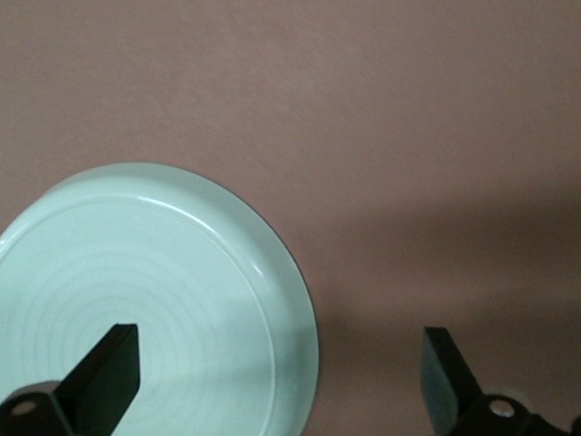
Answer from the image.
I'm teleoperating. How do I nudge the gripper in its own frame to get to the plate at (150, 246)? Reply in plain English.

Travel 0.063 m to the left, 0.016 m up and 0.055 m forward.

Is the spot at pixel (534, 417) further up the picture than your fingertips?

No.

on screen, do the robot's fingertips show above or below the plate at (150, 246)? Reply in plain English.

The robot's fingertips appear below the plate at (150, 246) in the photo.

